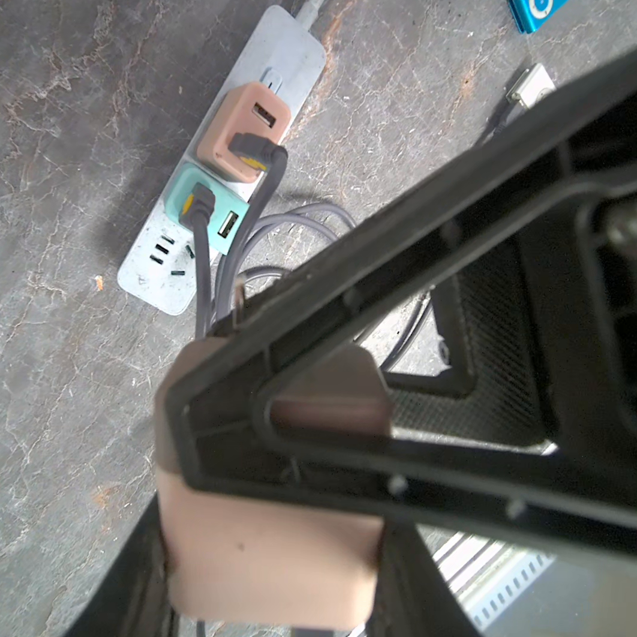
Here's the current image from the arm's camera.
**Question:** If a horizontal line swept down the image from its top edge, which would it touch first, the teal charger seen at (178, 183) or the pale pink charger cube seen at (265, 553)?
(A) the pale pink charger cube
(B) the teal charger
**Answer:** (B) the teal charger

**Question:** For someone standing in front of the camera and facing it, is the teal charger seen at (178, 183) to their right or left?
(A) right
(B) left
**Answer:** (A) right

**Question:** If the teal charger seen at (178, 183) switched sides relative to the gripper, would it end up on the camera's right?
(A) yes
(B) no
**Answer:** (A) yes

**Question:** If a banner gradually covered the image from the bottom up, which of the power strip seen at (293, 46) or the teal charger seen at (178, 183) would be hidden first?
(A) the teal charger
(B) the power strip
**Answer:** (A) the teal charger

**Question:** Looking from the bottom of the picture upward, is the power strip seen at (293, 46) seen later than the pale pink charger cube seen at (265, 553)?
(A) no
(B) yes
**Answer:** (B) yes

